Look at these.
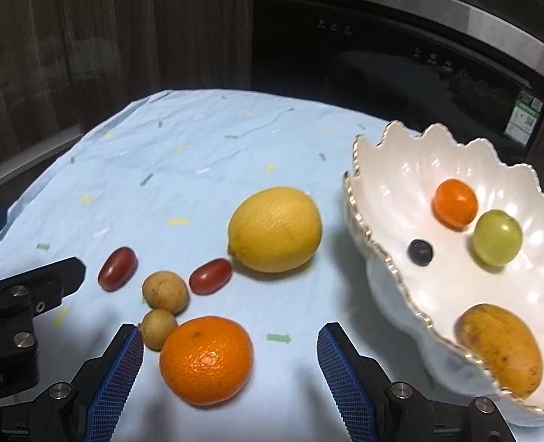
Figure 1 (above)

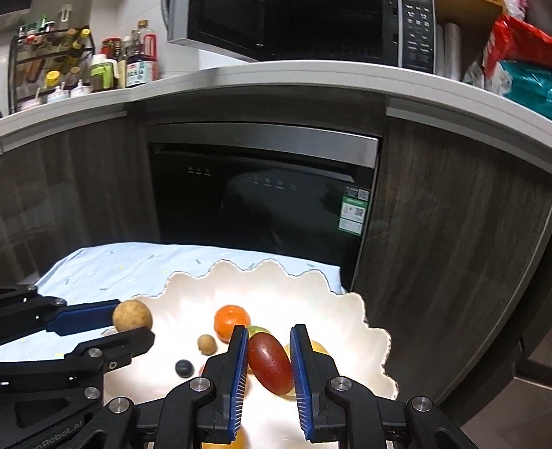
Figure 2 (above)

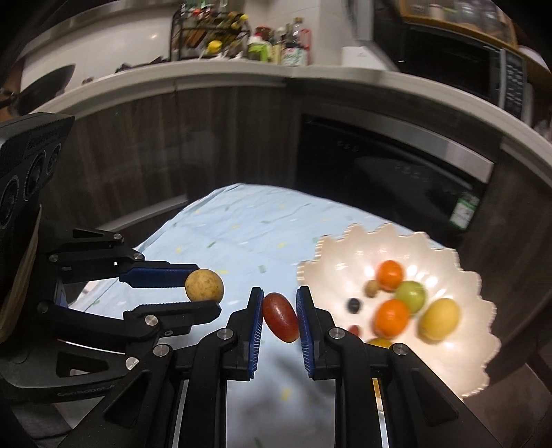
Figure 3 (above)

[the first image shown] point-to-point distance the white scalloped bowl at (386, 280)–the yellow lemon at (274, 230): 72 mm
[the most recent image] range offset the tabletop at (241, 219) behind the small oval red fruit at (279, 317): 297 mm
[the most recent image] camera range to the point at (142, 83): 323 mm
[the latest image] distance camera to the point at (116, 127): 344 mm
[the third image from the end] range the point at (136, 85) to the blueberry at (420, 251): 548 mm
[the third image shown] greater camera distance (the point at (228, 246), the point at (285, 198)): the point at (285, 198)
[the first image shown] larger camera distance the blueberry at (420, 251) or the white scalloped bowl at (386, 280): the blueberry
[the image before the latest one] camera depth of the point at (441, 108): 315 mm
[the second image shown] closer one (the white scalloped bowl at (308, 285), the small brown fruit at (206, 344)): the small brown fruit
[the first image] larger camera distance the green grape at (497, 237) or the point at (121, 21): the point at (121, 21)
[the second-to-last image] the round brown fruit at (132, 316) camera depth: 137 mm
